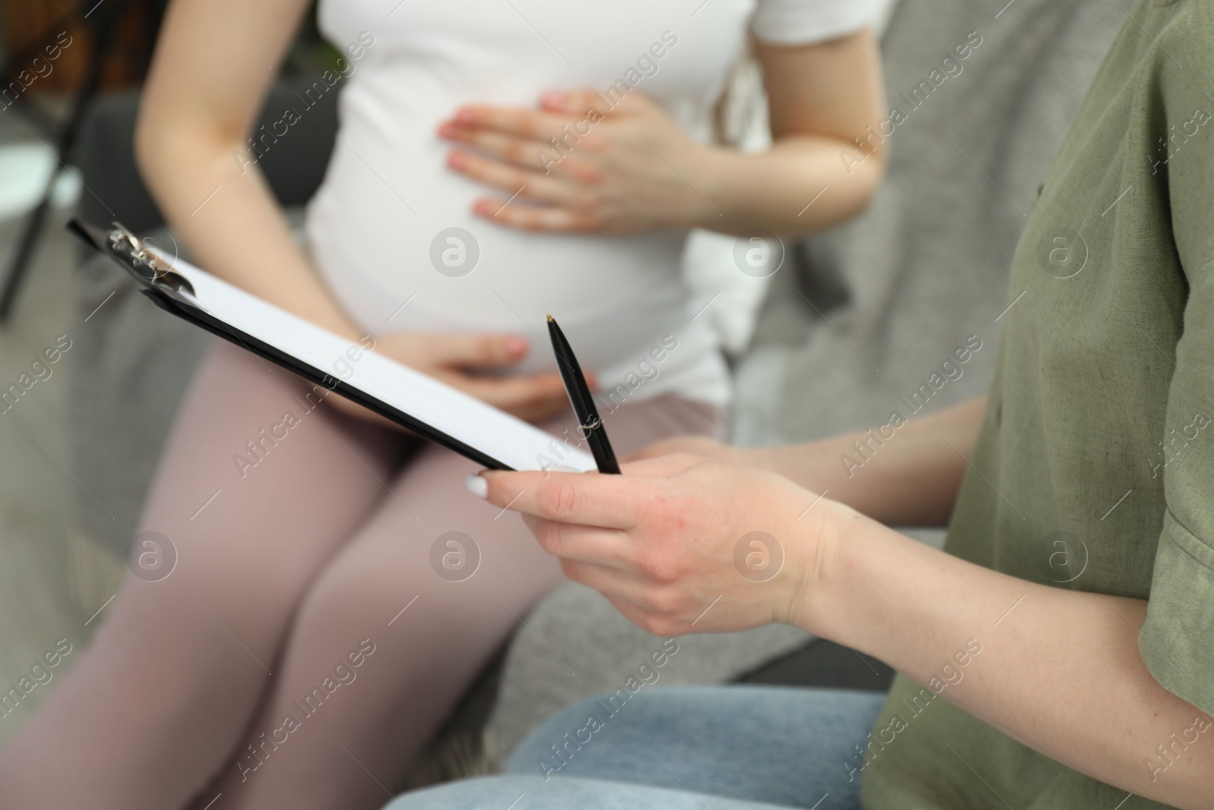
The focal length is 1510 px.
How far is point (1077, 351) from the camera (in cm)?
57.5
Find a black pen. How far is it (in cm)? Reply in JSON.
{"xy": [582, 401], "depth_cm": 60.2}
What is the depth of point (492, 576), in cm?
88.0
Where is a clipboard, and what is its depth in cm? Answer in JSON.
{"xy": [311, 342], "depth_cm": 65.6}
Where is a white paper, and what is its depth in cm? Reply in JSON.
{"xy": [382, 376], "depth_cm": 64.2}
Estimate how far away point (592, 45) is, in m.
0.93
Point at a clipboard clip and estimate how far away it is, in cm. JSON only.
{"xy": [133, 256], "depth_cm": 61.0}
